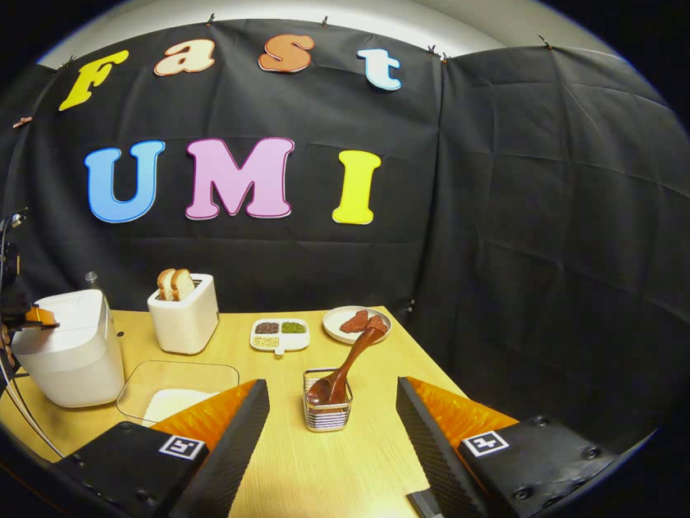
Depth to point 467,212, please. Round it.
0.93 m

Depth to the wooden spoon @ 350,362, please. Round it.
0.40 m

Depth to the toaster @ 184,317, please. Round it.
0.50 m

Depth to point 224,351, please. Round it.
0.57 m

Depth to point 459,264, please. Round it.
0.97 m

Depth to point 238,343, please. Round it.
0.61 m

